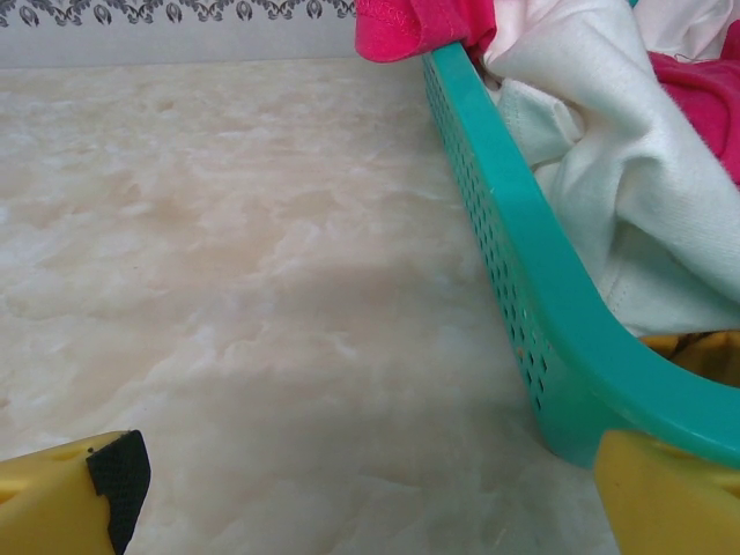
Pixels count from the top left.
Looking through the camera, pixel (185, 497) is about 16.1 centimeters away.
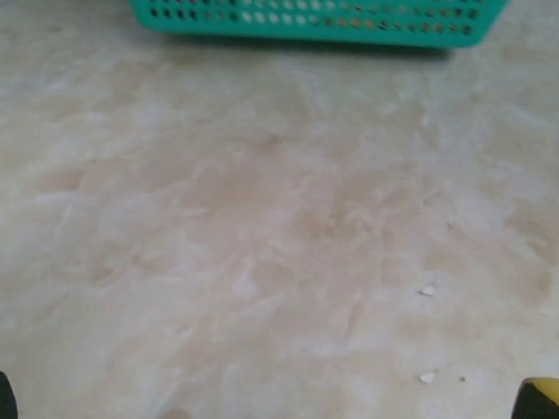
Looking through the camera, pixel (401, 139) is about 37.0 centimeters away.
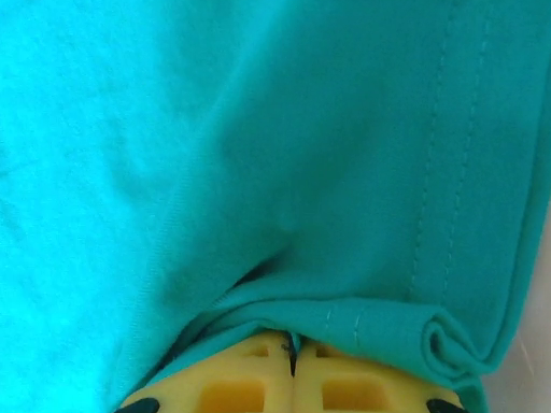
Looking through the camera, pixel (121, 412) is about 6.3 centimeters away.
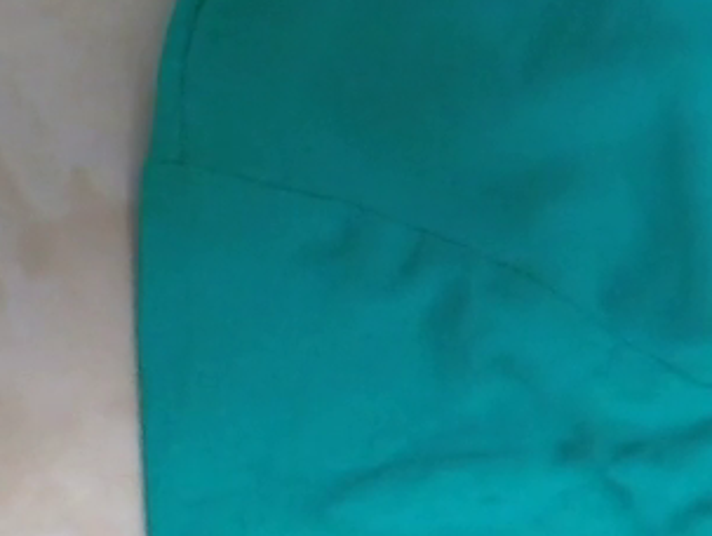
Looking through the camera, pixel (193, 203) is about 16.1 centimeters away.
